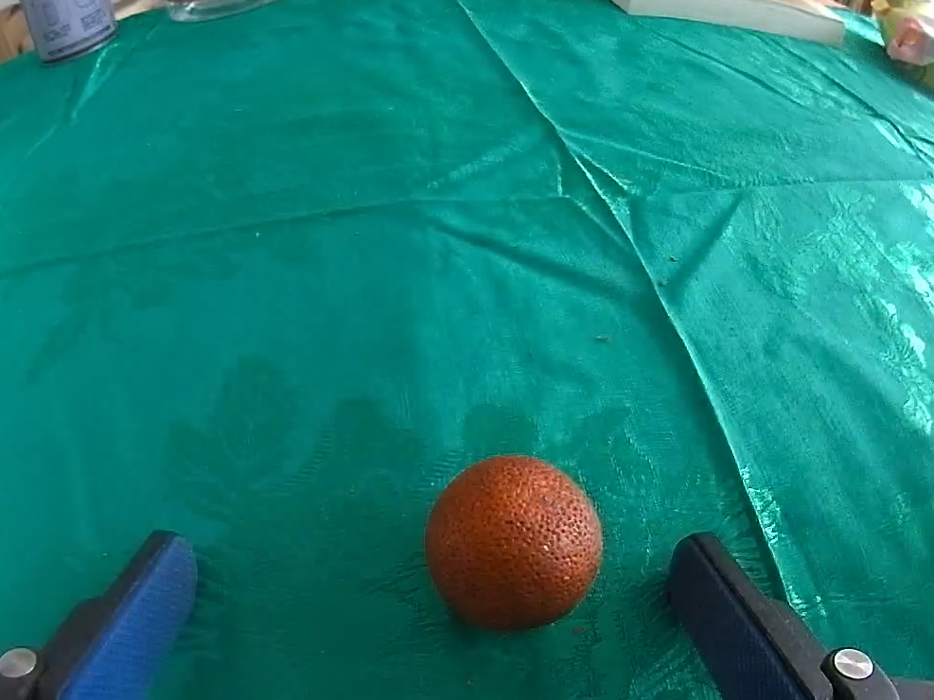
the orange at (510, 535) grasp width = 3.0 cm
